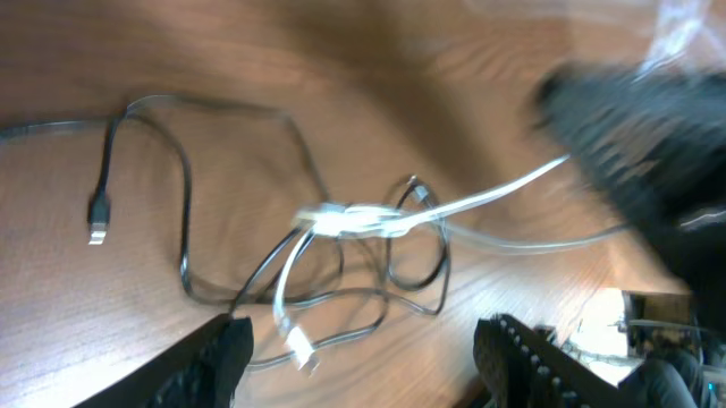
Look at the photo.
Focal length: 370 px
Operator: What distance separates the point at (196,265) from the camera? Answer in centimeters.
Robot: 25.9
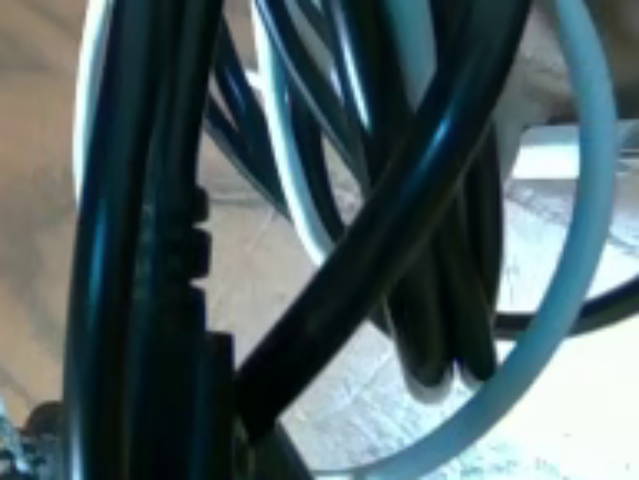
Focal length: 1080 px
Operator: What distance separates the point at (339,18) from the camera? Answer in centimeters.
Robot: 9.5
